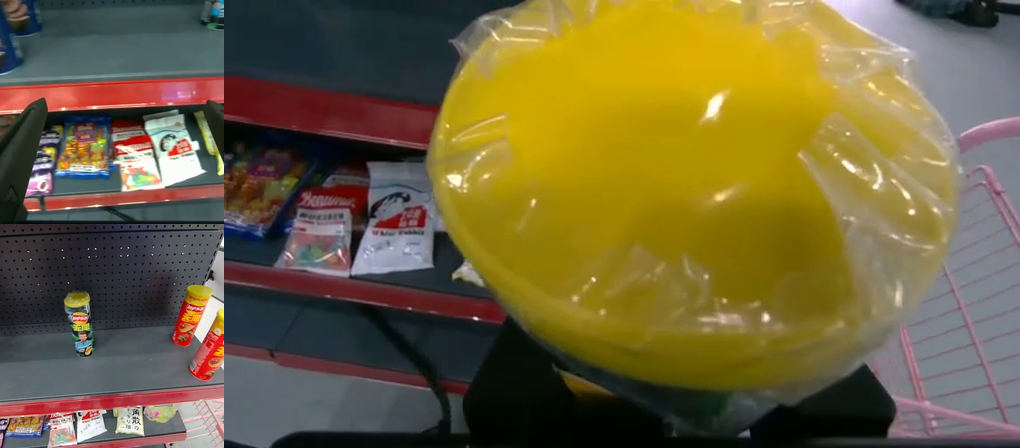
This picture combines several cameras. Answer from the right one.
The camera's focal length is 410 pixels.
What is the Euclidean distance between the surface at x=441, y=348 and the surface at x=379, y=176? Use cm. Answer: Roughly 48.2 centimeters.
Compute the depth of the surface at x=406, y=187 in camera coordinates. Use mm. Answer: Roughly 756 millimeters.
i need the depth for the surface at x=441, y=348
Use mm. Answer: Roughly 1032 millimeters.
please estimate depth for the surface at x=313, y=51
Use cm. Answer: Roughly 39.2 centimeters.
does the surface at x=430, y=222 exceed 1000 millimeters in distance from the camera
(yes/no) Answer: No.
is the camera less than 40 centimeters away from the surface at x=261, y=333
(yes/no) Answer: No.
